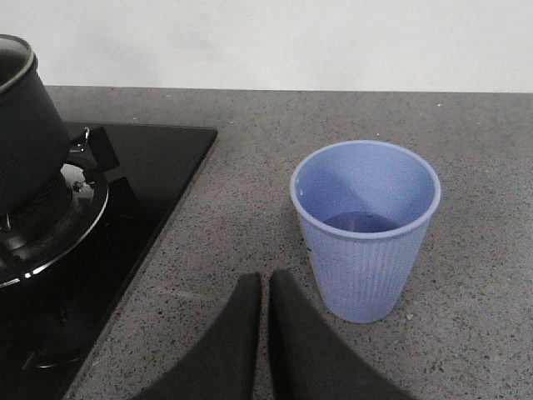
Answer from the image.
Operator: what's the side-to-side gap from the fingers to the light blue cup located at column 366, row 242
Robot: 0.049 meters to the right
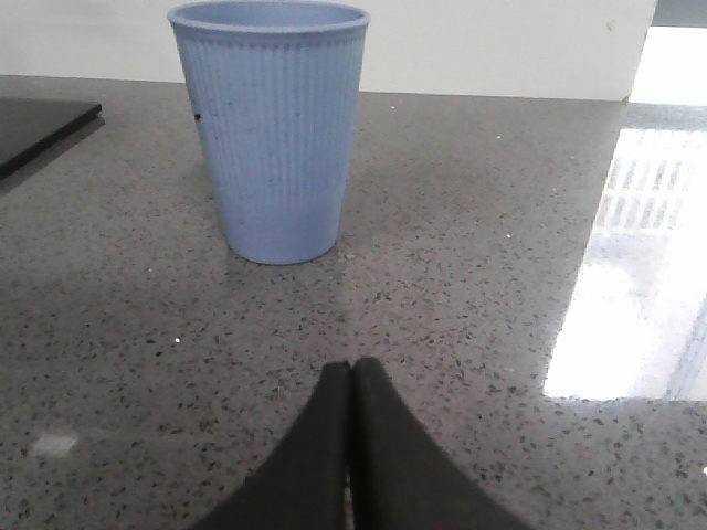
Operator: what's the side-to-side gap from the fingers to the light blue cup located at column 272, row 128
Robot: 0.032 meters to the left
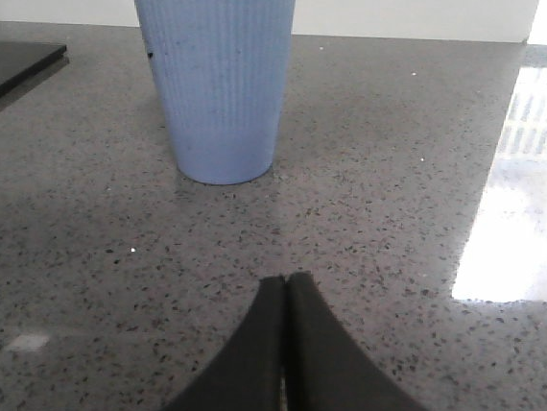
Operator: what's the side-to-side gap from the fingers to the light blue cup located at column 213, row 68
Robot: 0.034 meters to the left
